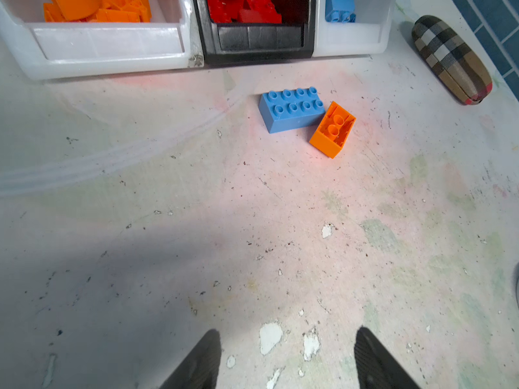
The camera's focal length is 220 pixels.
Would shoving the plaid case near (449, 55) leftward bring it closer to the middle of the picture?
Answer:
yes
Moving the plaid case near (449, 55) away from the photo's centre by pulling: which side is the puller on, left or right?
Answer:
right
